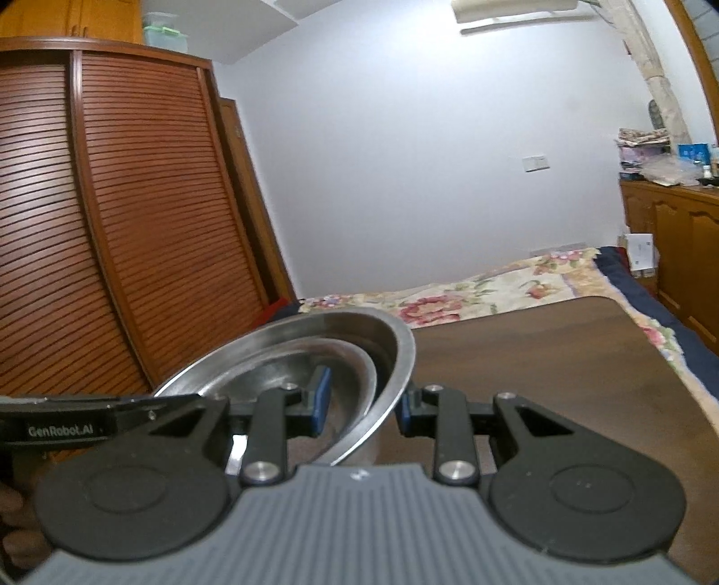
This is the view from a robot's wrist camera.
In this photo, of the spot at pixel (142, 241) and the spot at pixel (174, 152), the more distant one is the spot at pixel (174, 152).
The camera is separated from the spot at pixel (550, 143) by 1.73 metres.
Seen from the camera, the spot at pixel (387, 145) lies at a depth of 2.07 metres.
